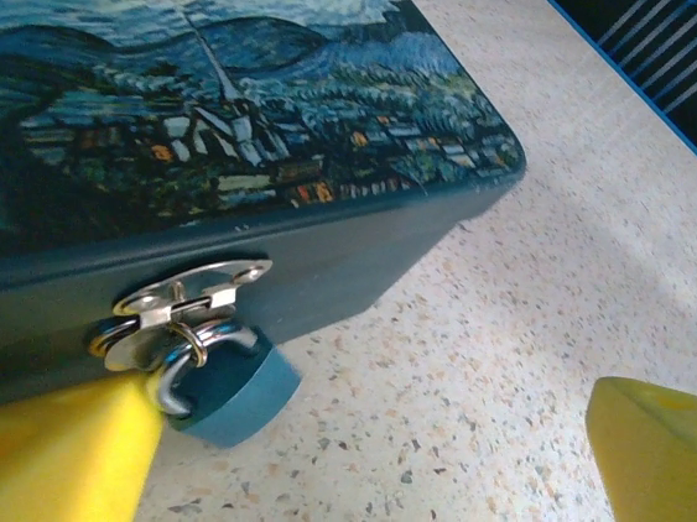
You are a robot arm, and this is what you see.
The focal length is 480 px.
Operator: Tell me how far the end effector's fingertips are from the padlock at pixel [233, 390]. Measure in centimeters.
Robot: 2.7 centimeters
